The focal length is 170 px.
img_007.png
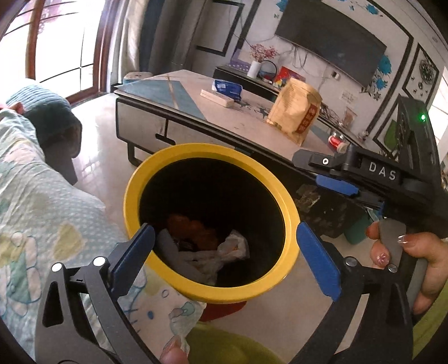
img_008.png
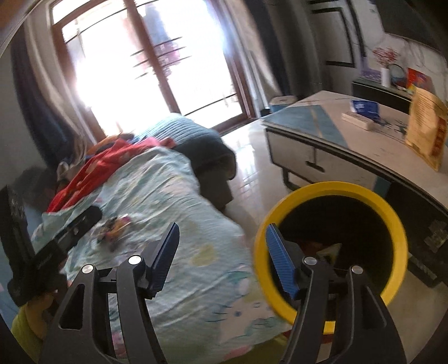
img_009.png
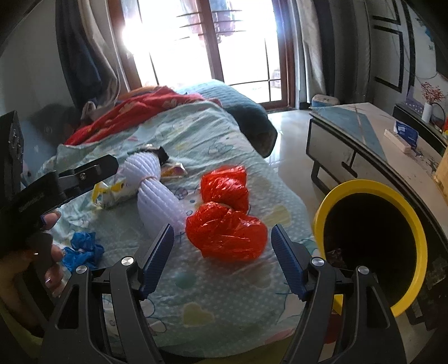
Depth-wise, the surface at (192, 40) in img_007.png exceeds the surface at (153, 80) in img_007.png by 75.9 cm.
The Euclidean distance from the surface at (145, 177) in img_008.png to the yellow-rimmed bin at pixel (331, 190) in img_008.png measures 43.6 cm.
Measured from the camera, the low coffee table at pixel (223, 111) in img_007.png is 69.7 cm away.
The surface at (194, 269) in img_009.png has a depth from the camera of 16.0 cm.
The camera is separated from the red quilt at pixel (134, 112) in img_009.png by 49.5 cm.
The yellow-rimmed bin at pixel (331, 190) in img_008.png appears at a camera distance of 28.8 cm.
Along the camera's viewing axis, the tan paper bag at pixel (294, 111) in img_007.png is 63.2 cm out.
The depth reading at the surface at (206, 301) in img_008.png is 16.3 cm.
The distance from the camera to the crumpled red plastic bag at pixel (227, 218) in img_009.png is 15.4 cm.
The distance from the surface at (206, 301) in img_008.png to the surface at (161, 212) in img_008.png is 18.8 cm.
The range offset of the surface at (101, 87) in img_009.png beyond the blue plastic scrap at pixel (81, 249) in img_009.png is 73.8 cm.
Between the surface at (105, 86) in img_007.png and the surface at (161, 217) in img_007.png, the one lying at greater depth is the surface at (105, 86) in img_007.png.
